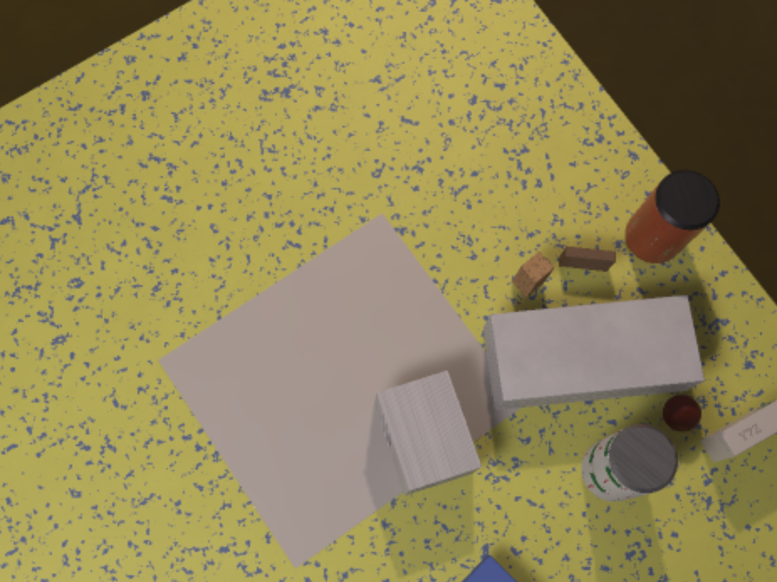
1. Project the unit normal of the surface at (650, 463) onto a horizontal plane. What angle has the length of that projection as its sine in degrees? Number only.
0
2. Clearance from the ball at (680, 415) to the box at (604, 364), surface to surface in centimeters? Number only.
0.6
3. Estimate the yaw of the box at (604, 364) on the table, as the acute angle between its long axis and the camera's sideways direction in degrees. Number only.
7
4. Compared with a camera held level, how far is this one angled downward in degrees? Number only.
74
